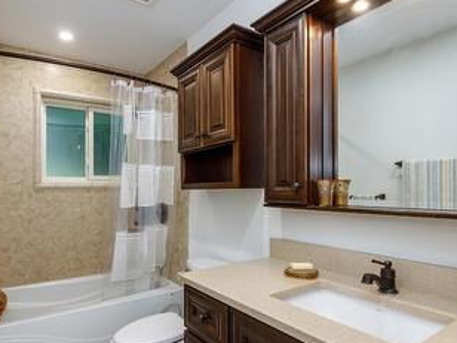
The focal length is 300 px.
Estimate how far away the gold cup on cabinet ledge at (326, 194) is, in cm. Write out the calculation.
Edge pixels: (325, 179), (325, 207)
True size ≈ 11.8 cm
Size in pixels = 207 − 179 = 28 px
Distance from the camera = focal length × true size ÷ size in pixels = 300 × 11.8 ÷ 28 = 126.4 cm
